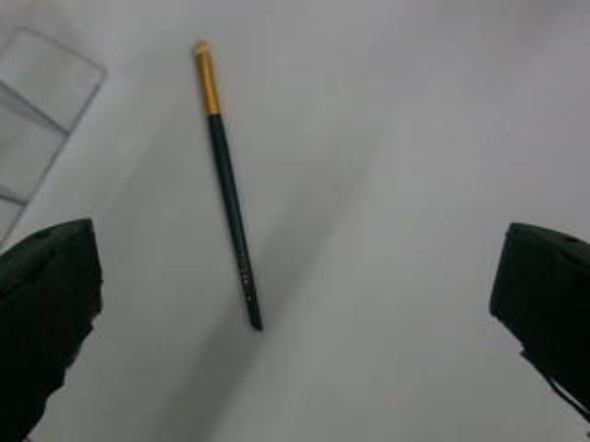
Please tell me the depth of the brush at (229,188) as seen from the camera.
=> I'd estimate 20.0 centimetres.
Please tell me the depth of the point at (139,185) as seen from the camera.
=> Estimated at 19.8 centimetres.
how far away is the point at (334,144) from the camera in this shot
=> Around 21.1 centimetres.
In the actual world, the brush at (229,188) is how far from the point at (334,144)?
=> 5.9 centimetres
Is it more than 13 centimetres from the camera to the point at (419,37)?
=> yes
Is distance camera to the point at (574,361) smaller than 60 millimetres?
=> no
